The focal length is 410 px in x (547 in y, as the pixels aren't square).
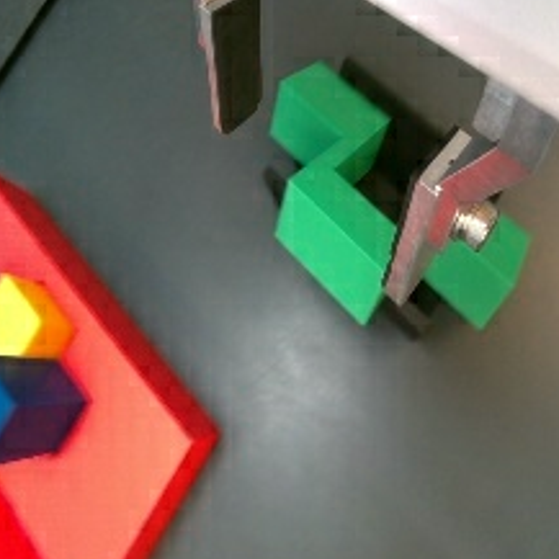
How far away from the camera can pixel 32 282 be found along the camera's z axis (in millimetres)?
260

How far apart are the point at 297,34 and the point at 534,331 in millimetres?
237

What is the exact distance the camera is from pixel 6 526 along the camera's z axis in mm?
280

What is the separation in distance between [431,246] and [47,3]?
0.414 metres

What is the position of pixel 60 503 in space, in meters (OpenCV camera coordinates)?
(-0.132, 0.101, 0.245)

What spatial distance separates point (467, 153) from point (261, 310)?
0.204 m

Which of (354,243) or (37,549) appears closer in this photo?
(354,243)

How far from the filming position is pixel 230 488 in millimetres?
279

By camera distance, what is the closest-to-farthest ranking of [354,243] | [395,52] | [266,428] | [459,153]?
[459,153]
[354,243]
[266,428]
[395,52]

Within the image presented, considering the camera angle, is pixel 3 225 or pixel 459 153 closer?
pixel 459 153

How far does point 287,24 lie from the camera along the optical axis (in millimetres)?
322

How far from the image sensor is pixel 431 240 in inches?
4.68

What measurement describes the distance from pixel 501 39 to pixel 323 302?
0.226 m

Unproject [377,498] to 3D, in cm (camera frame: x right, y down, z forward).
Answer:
(6.3, 10.5, 26.0)

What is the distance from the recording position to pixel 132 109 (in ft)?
1.115

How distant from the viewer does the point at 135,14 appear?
1.162ft

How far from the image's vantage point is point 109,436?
9.65 inches

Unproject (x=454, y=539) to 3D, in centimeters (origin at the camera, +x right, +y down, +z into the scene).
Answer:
(10.8, 12.0, 24.7)

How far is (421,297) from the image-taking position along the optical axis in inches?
10.44

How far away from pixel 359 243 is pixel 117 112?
0.824 feet

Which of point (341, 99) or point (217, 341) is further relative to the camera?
point (217, 341)

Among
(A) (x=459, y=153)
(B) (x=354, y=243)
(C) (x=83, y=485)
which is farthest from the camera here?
(C) (x=83, y=485)

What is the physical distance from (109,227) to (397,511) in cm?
26.6
